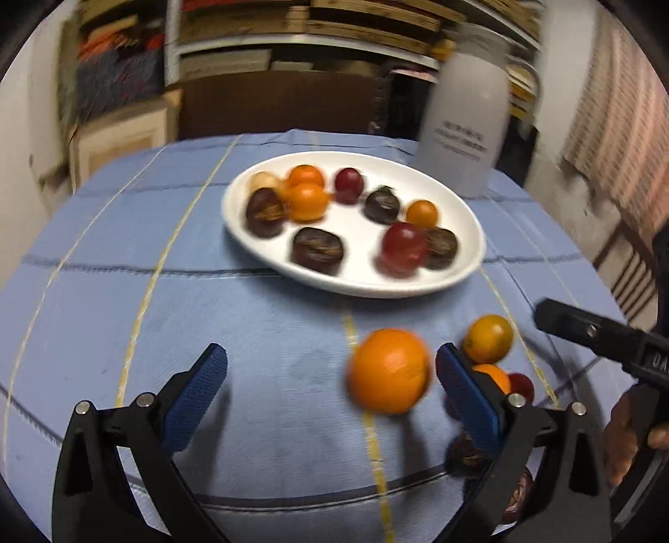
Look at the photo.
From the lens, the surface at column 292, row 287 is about 19.3 centimetres away.
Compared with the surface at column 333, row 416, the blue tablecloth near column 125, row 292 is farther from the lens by 3.7 centimetres.
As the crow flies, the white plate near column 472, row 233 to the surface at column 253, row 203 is 20.7 centimetres.
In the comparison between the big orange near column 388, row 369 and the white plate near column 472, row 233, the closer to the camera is the big orange.
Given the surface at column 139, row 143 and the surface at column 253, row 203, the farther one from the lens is the surface at column 139, row 143.
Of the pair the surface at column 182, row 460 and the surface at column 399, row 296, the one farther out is the surface at column 399, row 296.
